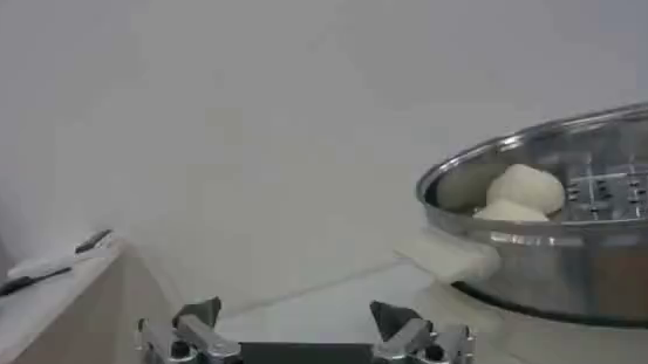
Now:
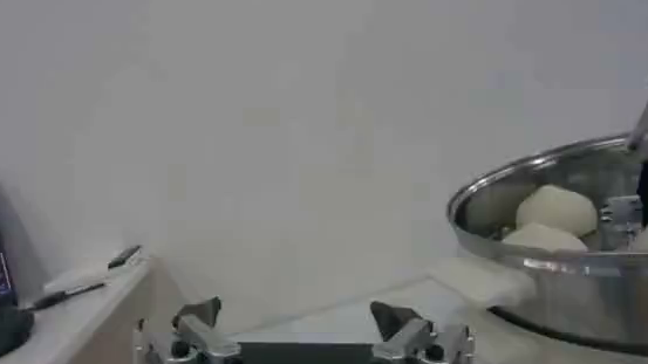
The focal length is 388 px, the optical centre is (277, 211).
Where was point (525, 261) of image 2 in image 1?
[492, 235]
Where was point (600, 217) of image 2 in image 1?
[567, 196]
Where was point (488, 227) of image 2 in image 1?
[458, 207]
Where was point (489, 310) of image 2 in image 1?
[453, 285]
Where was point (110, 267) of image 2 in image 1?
[78, 251]
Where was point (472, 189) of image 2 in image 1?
[443, 168]
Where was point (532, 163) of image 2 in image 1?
[504, 142]
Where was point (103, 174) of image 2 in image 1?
[70, 156]
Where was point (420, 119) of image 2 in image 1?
[395, 101]
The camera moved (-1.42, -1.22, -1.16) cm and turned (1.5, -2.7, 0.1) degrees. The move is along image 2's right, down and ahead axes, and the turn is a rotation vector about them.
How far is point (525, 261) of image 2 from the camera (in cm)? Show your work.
Match in image 1: (492, 235)
Lens distortion: small
Corrected for the turn = (492, 235) rotated by (-1.5, 2.7, -0.1) degrees = (517, 246)
Disparity in y = 246 − 261 = -15 px
Pixels from centre = 246 − 211 = 35 px
Depth = (focal length × move down − pixels from centre × move ahead) / disparity = (388 × (-1.22) − 35 × (-1.16)) / (-15) = (-473.36 − (-40.6)) / (-15) = -432.76 / (-15) = 28.9 cm
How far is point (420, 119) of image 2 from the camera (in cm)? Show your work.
Match in image 1: (395, 101)
Lens distortion: small
Corrected for the turn = (395, 101) rotated by (-1.5, 2.7, -0.1) degrees = (414, 110)
Disparity in y = 110 − 119 = -9 px, too small to triangulate
Estimated depth ≈ 65.2 cm
